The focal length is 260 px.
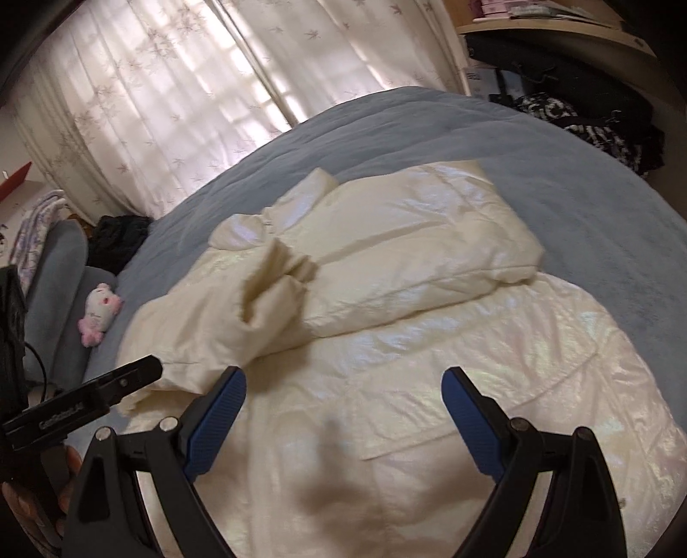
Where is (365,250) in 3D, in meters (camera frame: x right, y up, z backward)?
(0.019, 0.042, -0.230)

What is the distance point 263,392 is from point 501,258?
23.6 centimetres

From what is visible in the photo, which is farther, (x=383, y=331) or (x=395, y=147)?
(x=395, y=147)

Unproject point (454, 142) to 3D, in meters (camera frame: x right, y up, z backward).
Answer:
(0.203, 0.285, -0.398)

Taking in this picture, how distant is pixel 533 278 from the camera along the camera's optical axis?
0.17 metres

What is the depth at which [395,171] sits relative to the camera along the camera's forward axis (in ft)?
1.33

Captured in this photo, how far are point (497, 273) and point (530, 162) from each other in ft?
0.90

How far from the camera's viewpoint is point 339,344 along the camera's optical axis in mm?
226

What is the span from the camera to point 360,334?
0.728ft

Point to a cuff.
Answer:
(274, 283)

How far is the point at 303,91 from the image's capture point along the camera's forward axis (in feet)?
2.93

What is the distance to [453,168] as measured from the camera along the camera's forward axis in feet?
0.80

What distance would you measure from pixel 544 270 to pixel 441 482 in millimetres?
194

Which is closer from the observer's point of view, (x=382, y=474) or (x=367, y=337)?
(x=382, y=474)

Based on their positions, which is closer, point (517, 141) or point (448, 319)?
point (448, 319)

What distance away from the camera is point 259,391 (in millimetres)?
237

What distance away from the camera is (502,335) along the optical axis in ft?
0.57

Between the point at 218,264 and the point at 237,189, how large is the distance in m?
0.43
